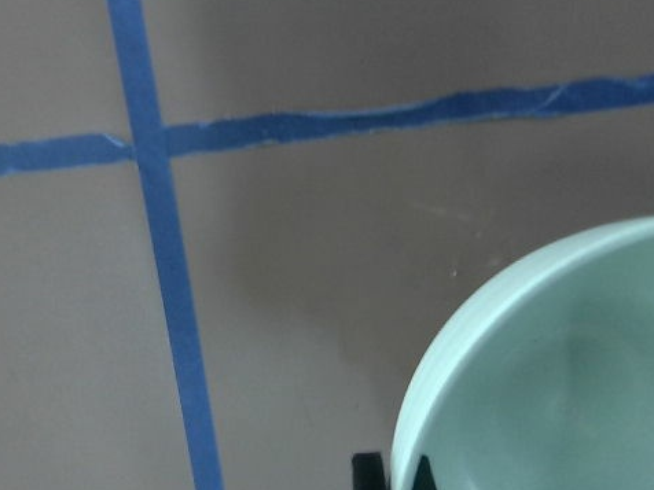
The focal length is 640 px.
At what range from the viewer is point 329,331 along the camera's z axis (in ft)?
0.714

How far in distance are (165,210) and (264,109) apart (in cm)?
4.6

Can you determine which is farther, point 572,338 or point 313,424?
point 313,424

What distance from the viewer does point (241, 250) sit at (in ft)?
0.694

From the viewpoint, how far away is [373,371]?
221 millimetres

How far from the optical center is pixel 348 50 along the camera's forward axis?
204mm

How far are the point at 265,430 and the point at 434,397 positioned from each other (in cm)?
9.3

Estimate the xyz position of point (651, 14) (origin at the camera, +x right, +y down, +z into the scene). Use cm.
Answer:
(10.6, -7.5, 20.7)

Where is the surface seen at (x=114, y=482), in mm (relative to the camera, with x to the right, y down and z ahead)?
(-74, 83, 222)

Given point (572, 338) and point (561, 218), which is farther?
point (561, 218)

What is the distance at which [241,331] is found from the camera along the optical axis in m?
0.216

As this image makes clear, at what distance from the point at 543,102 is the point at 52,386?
0.189m

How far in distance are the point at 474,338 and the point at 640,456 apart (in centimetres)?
8.8

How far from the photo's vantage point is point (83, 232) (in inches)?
8.18

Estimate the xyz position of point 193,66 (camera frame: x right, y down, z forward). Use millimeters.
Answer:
(-42, -56, 202)

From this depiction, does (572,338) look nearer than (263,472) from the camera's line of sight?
Yes

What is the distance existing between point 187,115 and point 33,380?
4.05 inches

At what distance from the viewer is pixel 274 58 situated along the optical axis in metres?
0.203

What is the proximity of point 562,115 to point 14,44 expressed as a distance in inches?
6.87

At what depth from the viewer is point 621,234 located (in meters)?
0.154

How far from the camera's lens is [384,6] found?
202 millimetres
